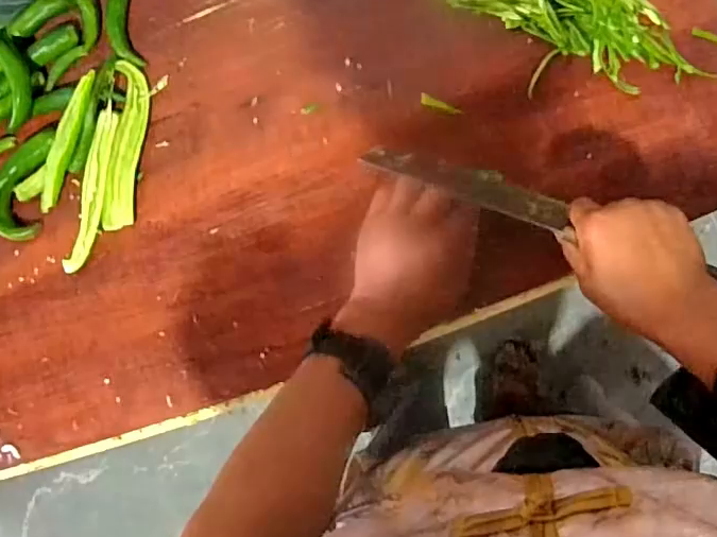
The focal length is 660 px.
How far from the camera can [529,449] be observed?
1.215 ft

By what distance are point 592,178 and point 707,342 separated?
0.201 metres

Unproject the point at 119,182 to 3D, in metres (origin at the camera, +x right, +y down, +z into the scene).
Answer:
(-0.202, -0.069, 0.522)

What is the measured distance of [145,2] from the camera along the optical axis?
540 mm

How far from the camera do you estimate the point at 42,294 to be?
1.784 feet

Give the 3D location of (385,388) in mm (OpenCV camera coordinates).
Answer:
(17, 83, 446)

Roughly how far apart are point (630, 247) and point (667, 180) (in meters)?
0.171

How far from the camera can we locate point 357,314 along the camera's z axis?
45.4cm

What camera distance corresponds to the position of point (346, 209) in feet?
1.707

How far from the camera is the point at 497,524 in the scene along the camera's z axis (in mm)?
278

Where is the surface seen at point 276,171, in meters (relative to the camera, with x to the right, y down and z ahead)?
(-0.067, -0.078, 0.528)

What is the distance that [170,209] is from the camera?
1.755 feet

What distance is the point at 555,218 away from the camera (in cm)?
43.7

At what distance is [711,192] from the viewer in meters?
0.495
